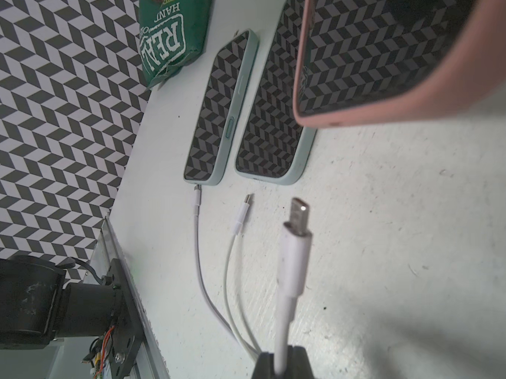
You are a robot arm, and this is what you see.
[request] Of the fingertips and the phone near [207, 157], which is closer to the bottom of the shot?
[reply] the fingertips
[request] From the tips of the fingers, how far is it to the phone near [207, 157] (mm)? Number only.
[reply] 186
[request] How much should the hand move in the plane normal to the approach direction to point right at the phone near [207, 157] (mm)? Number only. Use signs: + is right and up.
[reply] [-50, 26]
